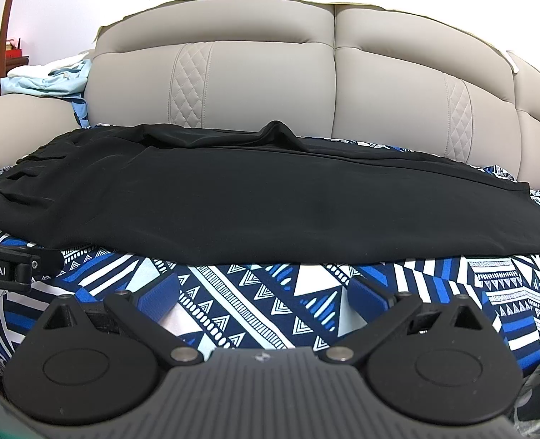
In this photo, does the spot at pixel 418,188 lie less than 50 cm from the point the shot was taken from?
yes
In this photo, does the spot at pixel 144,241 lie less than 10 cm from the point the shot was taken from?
no
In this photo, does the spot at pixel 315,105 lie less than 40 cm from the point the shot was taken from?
no
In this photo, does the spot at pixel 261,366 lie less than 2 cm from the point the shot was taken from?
no
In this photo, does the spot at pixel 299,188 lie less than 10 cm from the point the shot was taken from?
no
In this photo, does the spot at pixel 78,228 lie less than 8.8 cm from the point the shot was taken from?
no
